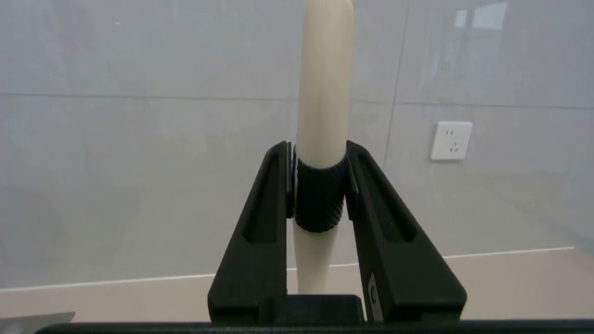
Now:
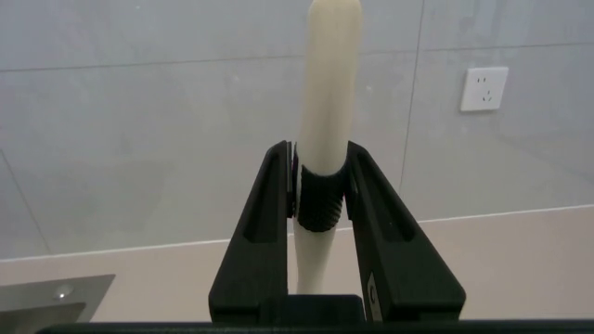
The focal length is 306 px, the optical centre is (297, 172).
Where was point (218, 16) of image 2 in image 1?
[209, 58]
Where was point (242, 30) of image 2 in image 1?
[232, 72]
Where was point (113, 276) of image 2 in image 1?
[73, 313]
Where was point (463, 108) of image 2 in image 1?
[433, 156]
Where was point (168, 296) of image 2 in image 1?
out of view
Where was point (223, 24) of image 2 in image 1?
[213, 66]
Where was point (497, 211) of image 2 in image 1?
[462, 252]
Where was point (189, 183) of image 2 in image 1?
[166, 215]
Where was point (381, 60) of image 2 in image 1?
[361, 109]
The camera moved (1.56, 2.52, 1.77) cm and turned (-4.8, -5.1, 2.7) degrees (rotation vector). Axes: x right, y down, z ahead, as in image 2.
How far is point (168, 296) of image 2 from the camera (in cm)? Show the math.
Same point in image 1: out of view, so can't triangulate
Estimated depth ≈ 56.8 cm
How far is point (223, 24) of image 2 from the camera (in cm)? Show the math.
Same point in image 1: (213, 66)
Lens distortion: small
With the camera's turn undone = (213, 66) rotated by (4.8, 5.1, -2.7) degrees = (234, 43)
Shift in y = 43 − 24 = 19 px
Pixels from centre = 43 − 172 = -129 px
Depth = (focal length × move down − pixels from centre × move ahead) ÷ shift = (306 × 2.52 − (-129) × 1.77) ÷ 19 = (771.12 − (-228.33)) ÷ 19 = 999.45 ÷ 19 = 52.6 cm
